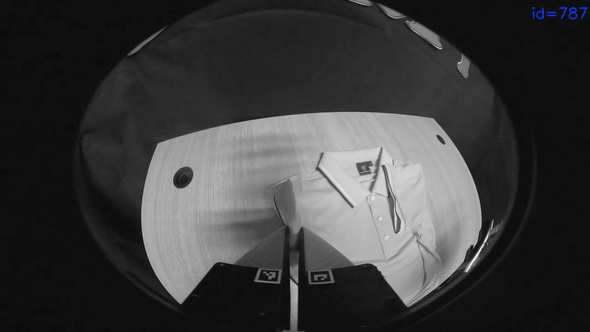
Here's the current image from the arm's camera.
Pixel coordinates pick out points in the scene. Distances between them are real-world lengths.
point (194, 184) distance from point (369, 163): 0.395 m
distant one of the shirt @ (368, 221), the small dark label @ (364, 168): The small dark label
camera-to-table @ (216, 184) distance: 0.274 m
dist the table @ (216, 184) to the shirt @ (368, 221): 0.311 m
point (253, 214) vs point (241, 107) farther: Point (241, 107)
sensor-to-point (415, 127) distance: 0.402 m
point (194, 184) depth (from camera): 0.271 m
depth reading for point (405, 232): 0.213 m
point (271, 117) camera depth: 0.377 m
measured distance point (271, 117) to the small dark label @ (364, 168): 0.278 m
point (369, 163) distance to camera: 0.300 m
